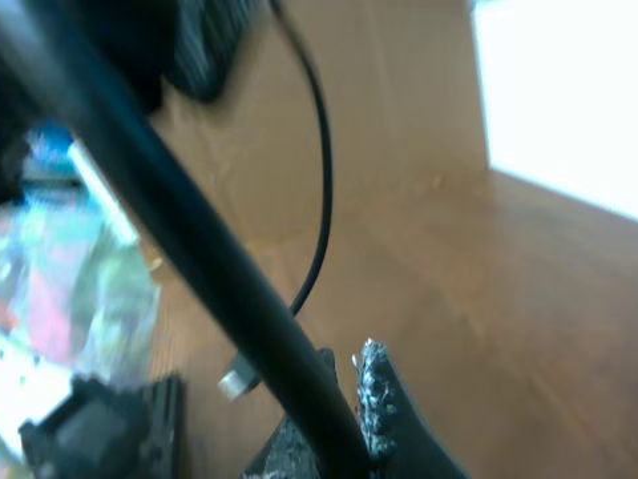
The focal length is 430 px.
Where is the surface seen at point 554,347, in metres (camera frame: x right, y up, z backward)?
(0.273, -0.125, -0.484)

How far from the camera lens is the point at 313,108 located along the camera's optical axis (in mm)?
891

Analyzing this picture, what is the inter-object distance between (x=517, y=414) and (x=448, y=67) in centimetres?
74.6

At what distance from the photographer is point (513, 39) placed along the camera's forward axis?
0.808 metres

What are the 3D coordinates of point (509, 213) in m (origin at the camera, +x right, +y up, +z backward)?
(0.359, 0.049, -0.791)

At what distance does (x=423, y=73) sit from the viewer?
0.914 meters

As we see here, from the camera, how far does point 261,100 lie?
865 mm

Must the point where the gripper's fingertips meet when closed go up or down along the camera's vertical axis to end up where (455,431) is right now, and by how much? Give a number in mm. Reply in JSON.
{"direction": "down", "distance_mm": 160}

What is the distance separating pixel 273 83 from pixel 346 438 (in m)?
0.874

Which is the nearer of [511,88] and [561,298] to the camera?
[561,298]

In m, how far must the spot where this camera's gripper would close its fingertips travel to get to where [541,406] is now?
0.419

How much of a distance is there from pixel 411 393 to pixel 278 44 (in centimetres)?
68.0

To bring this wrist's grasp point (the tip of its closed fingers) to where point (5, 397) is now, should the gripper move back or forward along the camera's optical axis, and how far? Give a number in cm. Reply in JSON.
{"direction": "forward", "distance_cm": 25.8}

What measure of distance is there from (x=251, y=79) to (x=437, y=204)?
45.7 cm

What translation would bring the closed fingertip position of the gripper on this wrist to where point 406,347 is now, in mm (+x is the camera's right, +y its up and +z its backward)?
(109, -106, -460)

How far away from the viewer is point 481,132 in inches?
38.62

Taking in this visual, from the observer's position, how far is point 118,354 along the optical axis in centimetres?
91.0

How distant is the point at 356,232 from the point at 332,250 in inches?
3.09

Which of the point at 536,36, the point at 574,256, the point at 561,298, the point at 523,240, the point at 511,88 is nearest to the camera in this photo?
the point at 561,298

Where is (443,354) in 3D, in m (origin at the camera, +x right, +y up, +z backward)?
(0.154, -0.142, -0.525)

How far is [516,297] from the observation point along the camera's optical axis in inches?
22.77

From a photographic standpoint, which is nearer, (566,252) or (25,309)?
(566,252)

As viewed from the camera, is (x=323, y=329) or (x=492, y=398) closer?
(x=492, y=398)

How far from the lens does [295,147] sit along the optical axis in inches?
35.76

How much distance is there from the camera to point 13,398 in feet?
1.163

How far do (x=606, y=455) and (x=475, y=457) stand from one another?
0.112 metres

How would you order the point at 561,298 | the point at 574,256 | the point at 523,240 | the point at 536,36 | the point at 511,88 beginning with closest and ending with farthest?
the point at 561,298
the point at 574,256
the point at 523,240
the point at 536,36
the point at 511,88
